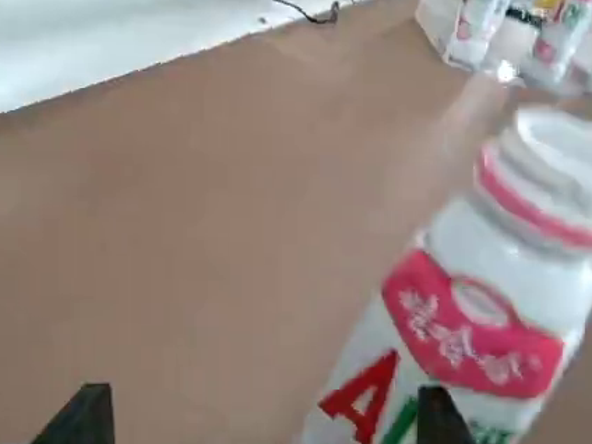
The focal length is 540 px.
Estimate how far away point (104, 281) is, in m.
0.315
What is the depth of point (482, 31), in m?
0.808
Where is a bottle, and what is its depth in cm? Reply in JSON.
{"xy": [482, 309], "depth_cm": 14.2}
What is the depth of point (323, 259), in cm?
38.5
